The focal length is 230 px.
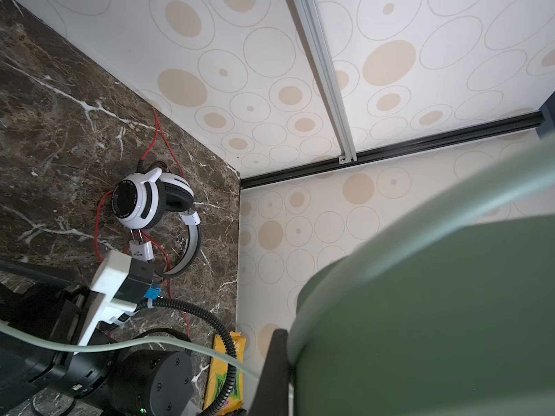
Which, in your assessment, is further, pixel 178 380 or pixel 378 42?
pixel 378 42

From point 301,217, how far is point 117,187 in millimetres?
551

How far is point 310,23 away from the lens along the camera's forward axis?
37.9cm

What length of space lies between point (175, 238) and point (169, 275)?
0.11 m

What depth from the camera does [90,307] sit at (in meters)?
0.26

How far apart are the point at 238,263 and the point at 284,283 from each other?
20.1 centimetres

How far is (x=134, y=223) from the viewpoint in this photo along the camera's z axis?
0.45m

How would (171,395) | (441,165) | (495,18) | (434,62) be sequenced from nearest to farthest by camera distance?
(171,395), (495,18), (434,62), (441,165)

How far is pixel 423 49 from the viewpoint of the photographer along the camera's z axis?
44.1 cm

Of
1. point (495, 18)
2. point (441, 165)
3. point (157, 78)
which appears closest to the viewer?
point (495, 18)

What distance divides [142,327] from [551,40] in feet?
3.17

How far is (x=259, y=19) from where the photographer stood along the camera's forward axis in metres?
0.41

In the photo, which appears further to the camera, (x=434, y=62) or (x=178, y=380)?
(x=434, y=62)

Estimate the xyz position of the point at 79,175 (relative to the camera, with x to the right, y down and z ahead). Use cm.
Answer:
(-34.2, -5.2, 43.0)

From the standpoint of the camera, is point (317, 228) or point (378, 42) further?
point (317, 228)

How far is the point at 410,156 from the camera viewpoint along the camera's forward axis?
0.73 m

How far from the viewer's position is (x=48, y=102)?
0.41 m

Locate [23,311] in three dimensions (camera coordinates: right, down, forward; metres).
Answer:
(-0.256, 0.098, 0.254)

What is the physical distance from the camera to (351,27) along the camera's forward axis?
0.41 m

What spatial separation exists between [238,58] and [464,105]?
22.95 inches

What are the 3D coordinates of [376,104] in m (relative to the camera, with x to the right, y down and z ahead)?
(0.255, -0.248, 0.580)

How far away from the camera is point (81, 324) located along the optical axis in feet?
0.81

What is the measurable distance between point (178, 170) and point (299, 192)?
0.42 metres
